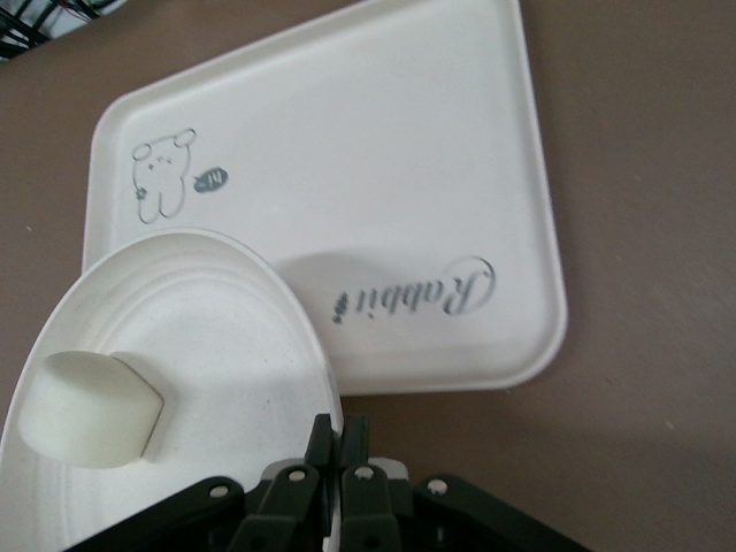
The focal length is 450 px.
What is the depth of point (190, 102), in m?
0.313
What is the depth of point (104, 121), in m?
0.331
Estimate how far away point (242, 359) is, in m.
0.196
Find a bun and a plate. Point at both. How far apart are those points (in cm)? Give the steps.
Bun: at (90, 407), depth ≈ 18.8 cm
Plate: at (219, 334), depth ≈ 20.2 cm
Offset across the image ≈ 5.9 cm
Depth offset = 20.2 - 18.8 = 1.4 cm
Distance = √(offset across the image² + depth offset²) = √(5.9² + 1.4²) = 6.1 cm
